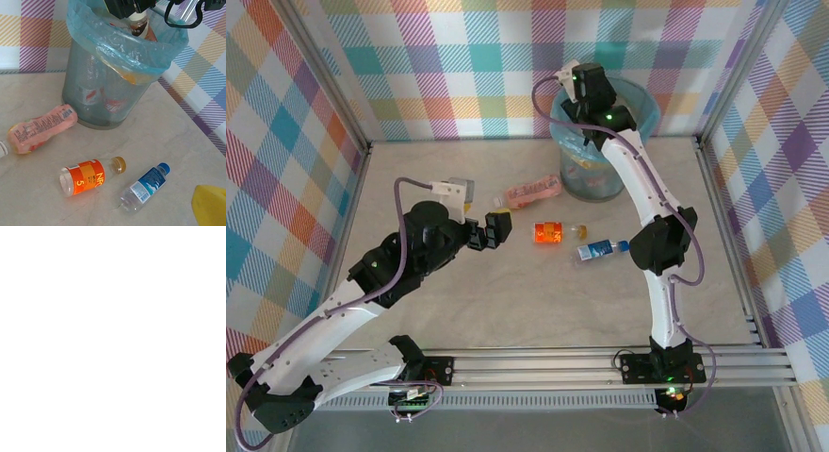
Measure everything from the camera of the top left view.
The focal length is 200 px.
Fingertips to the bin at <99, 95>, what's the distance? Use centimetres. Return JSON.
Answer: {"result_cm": 38.2}
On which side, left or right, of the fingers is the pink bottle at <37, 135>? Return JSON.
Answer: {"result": "left"}
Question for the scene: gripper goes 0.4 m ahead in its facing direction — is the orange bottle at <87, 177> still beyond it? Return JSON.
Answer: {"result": false}
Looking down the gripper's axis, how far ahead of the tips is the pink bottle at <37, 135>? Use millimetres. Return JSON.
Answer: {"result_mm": 300}
